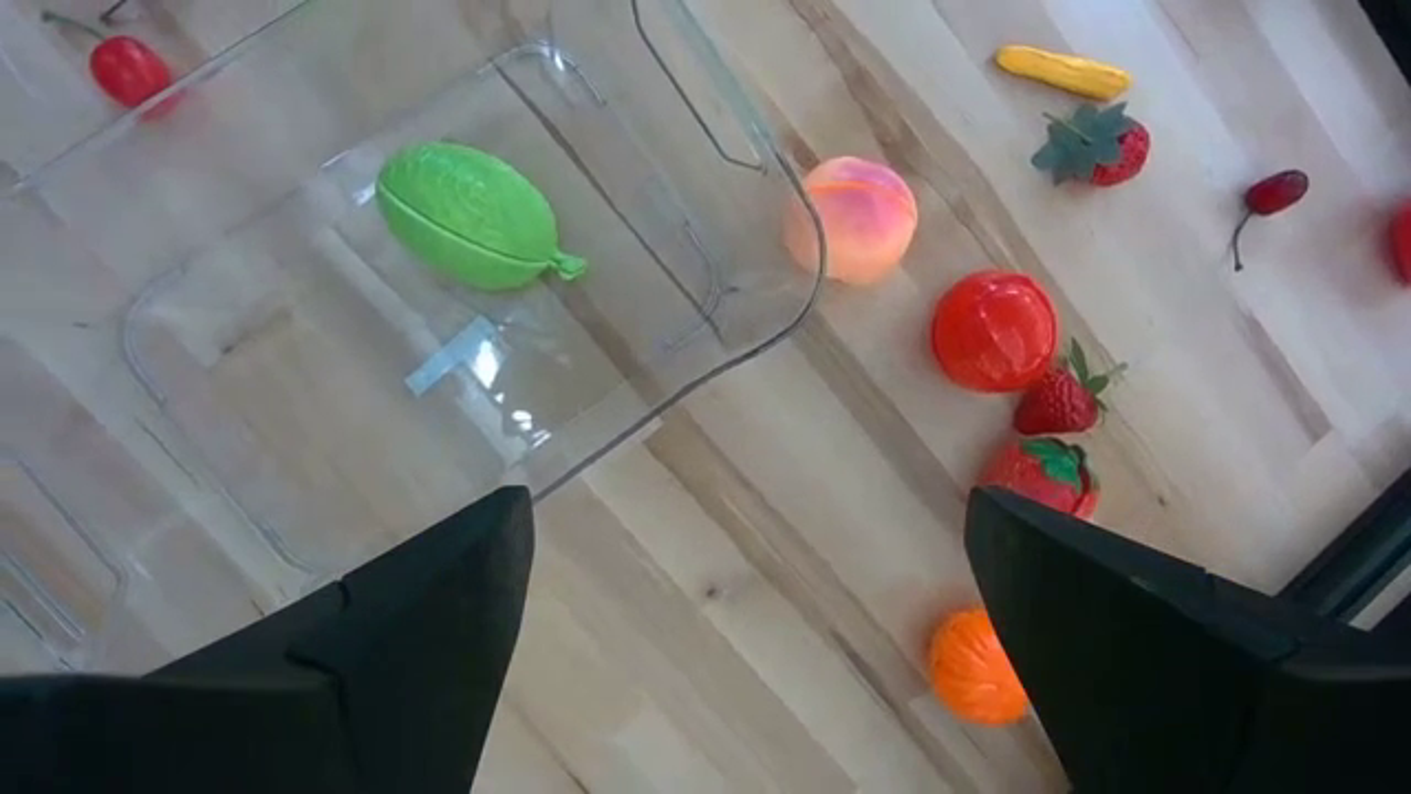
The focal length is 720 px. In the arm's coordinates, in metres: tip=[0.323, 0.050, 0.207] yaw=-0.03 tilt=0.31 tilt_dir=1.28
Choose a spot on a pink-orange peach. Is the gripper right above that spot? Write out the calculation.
Pink-orange peach: pixel (865, 201)
Where the gripper would land: (684, 408)
Offset right in the image ≈ 0.069 m
Offset up in the image ≈ 0.086 m
Image right, in the arm's axes = (cos(yaw), sin(yaw)) = (cos(-0.03), sin(-0.03)) = (1.000, -0.030)
Image up, in the arm's axes = (-sin(yaw), cos(yaw)) = (0.030, 1.000)
Move = offset right × image right + offset up × image up = 0.069 × (1.000, -0.030) + 0.086 × (0.030, 1.000) = (0.072, 0.084) m
Target = tip + move = (0.323, 0.050) + (0.072, 0.084) = (0.395, 0.134) m
Distance to move = √(0.072² + 0.084²) = 0.111 m
Lined up (within 0.02 m)? 0.111 ≥ 0.02, so no
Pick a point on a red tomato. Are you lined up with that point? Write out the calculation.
Red tomato: pixel (997, 320)
Where the gripper would land: (684, 408)
Offset right in the image ≈ 0.131 m
Offset up in the image ≈ 0.040 m
Image right, in the arm's axes = (cos(yaw), sin(yaw)) = (cos(-0.03), sin(-0.03)) = (1.000, -0.030)
Image up, in the arm's axes = (-sin(yaw), cos(yaw)) = (0.030, 1.000)
Move = offset right × image right + offset up × image up = 0.131 × (1.000, -0.030) + 0.040 × (0.030, 1.000) = (0.132, 0.036) m
Target = tip + move = (0.323, 0.050) + (0.132, 0.036) = (0.455, 0.086) m
Distance to move = √(0.132² + 0.036²) = 0.137 m
Lined up (within 0.02 m)? 0.137 ≥ 0.02, so no
